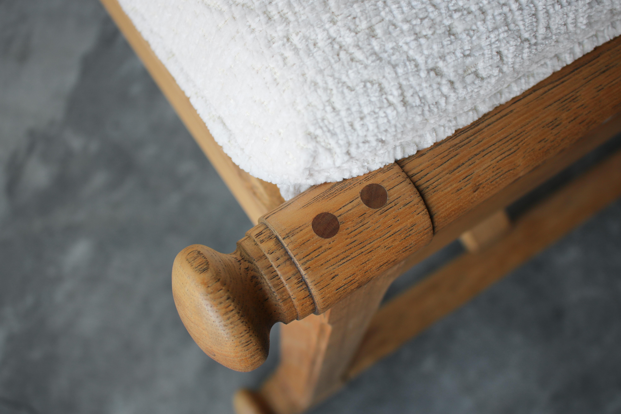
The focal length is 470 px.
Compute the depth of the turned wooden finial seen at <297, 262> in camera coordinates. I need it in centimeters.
18.2

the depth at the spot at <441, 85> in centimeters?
19.9

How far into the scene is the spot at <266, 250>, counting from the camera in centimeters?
18.6

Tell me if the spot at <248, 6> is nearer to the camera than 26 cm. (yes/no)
Yes.

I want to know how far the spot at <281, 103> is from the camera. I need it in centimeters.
19.5

